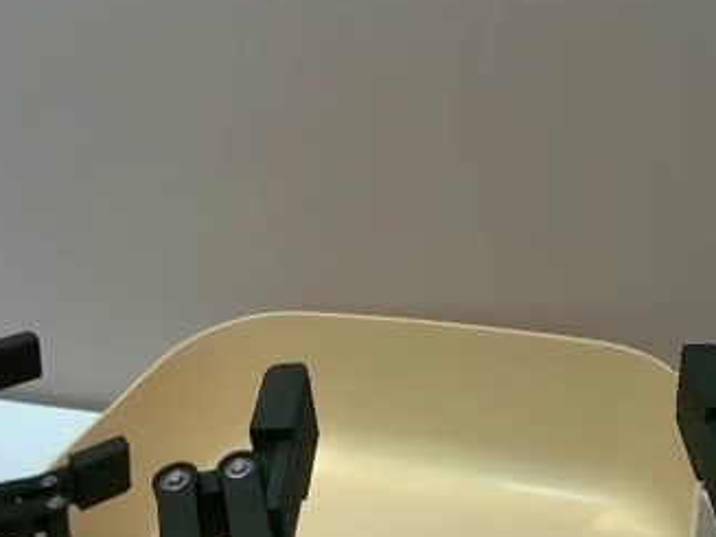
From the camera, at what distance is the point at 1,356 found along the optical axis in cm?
36.6

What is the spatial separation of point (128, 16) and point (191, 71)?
0.112 ft

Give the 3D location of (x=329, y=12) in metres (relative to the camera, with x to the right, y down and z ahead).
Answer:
(-0.011, -0.102, 0.338)

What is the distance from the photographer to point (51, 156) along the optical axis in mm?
436

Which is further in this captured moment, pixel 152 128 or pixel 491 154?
pixel 152 128

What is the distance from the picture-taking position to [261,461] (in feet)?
0.529

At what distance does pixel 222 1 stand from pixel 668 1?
17.8cm

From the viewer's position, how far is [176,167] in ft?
1.354

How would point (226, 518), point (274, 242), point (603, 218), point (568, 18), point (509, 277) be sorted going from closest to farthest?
point (226, 518) < point (568, 18) < point (603, 218) < point (509, 277) < point (274, 242)

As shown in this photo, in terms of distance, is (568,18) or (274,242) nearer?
(568,18)

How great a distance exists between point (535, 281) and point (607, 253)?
0.121ft

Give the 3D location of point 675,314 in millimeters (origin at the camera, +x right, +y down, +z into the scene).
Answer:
(137, 20, 360)

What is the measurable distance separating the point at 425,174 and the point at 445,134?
0.022m

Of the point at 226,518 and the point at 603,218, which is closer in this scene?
the point at 226,518

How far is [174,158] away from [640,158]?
0.696 feet

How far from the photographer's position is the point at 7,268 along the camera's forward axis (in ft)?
1.610

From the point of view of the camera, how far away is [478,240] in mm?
375

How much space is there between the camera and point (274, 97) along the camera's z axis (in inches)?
14.60

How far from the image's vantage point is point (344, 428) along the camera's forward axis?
1.433 ft

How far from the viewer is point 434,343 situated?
39.6 centimetres

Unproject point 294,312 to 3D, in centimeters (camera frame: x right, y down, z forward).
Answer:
(-2.9, 2.0, 41.7)

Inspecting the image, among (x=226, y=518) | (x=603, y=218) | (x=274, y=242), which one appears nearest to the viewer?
(x=226, y=518)

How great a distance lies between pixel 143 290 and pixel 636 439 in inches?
10.10
